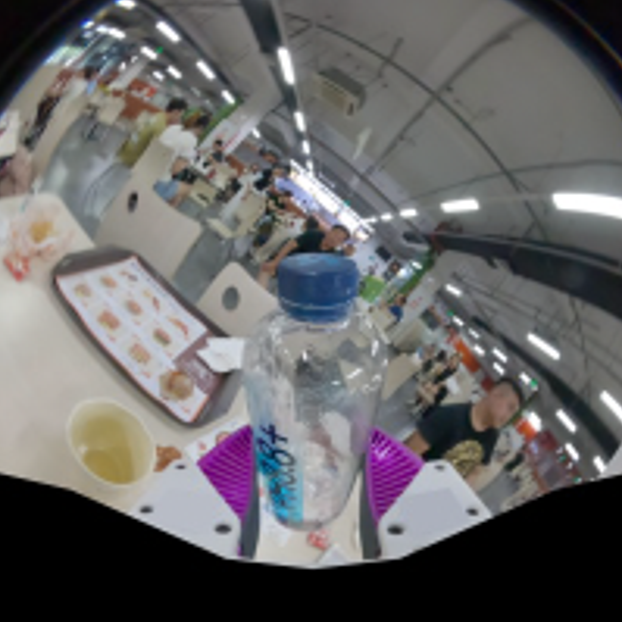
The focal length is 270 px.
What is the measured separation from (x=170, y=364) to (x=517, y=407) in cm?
147.6

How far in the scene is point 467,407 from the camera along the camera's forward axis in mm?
1183

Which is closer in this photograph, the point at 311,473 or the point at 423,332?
the point at 311,473

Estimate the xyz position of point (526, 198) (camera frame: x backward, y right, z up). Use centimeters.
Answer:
(-215.6, 246.6, 132.8)

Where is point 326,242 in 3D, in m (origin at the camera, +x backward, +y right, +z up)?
(-2.552, 0.147, 0.658)

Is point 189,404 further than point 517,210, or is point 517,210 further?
point 517,210

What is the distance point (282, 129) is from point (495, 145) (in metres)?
6.045

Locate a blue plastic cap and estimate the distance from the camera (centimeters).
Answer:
(320, 282), 8.2 centimeters

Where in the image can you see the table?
(42, 364)

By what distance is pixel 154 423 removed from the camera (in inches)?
12.64

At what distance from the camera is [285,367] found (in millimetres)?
84

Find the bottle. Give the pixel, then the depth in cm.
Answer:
[307, 411], 8.3 cm

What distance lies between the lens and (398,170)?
510.3 cm

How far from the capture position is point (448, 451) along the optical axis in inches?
42.87

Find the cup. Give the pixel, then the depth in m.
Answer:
(110, 442), 0.213 m

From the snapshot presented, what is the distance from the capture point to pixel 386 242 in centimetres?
764.4

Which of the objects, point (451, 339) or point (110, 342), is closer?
point (110, 342)

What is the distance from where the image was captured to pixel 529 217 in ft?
9.342

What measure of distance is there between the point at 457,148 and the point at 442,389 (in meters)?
3.600

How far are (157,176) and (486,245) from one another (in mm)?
5008

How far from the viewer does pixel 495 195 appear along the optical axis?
3.247 m
